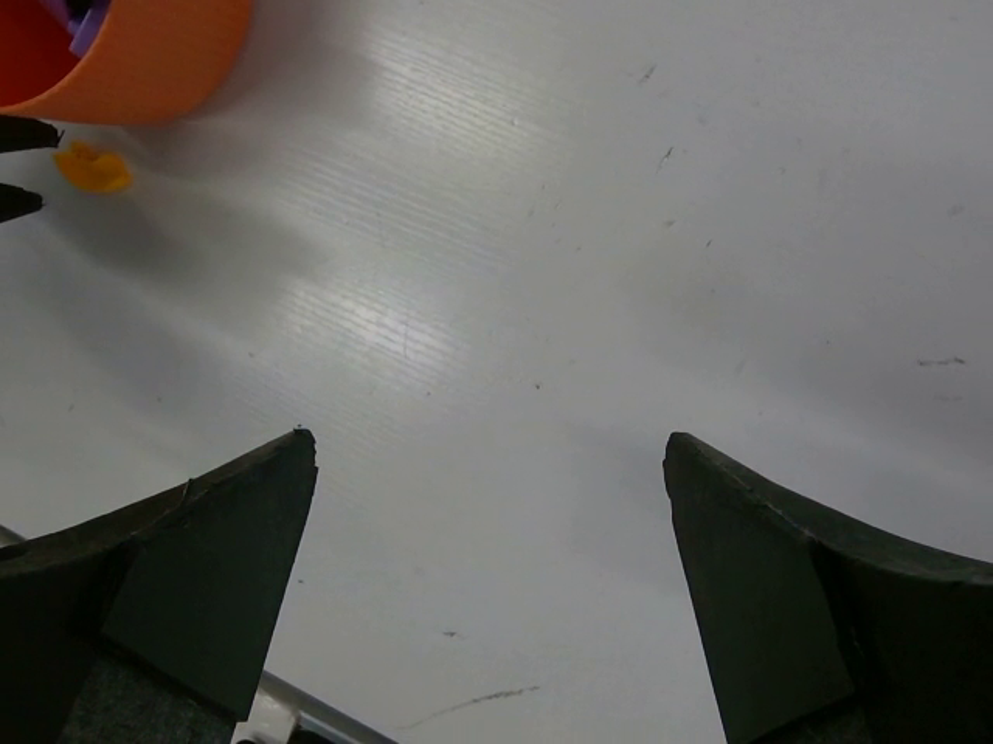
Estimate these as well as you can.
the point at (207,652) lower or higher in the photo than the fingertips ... lower
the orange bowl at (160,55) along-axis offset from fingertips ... 183 mm
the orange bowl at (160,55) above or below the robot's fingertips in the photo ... above
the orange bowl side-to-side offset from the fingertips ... 143 mm to the left
